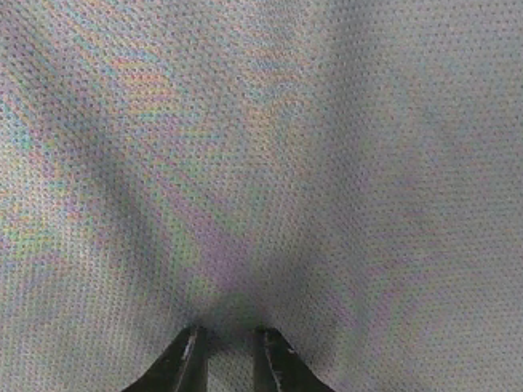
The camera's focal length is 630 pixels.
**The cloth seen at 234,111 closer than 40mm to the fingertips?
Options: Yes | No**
No

